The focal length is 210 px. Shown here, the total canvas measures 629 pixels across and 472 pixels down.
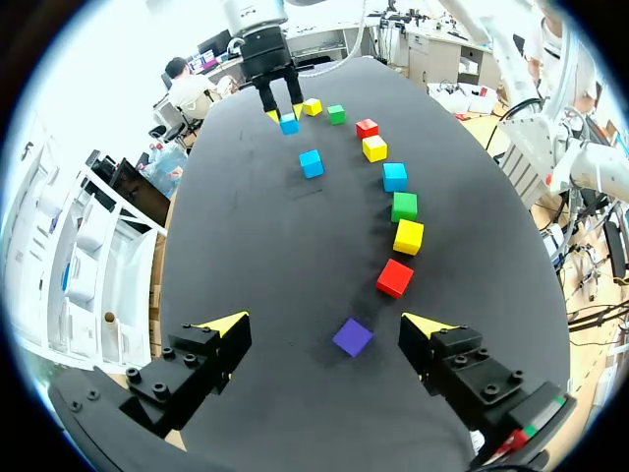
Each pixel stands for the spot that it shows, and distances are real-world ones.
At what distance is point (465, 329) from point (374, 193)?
0.25 meters

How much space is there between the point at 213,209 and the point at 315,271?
0.774 ft

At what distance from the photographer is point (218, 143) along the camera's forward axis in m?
0.46

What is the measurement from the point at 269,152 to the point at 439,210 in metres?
0.33

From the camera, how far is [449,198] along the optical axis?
0.26 m

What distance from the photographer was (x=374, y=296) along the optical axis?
23.2 cm

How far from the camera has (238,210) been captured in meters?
0.33

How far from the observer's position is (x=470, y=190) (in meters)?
0.26

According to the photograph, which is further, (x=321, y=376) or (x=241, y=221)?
(x=241, y=221)

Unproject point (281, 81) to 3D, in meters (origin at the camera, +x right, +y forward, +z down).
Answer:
(-0.154, 0.577, -0.580)

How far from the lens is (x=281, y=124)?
0.34m

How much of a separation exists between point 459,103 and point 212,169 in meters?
2.18

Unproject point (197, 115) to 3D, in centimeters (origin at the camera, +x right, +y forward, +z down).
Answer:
(-125.3, 148.0, -123.5)

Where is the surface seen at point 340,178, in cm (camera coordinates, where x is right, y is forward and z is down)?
(2.6, 31.6, -9.8)

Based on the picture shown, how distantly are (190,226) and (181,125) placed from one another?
2243 millimetres

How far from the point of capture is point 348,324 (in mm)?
198

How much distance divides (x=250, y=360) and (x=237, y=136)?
49.4 cm

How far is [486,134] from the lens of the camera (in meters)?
1.28

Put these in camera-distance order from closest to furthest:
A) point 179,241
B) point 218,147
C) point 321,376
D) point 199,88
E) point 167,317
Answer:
point 321,376
point 167,317
point 179,241
point 218,147
point 199,88

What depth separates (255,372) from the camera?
0.703ft

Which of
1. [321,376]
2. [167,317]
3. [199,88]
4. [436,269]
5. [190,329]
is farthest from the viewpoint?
[199,88]

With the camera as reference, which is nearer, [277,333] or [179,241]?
[277,333]
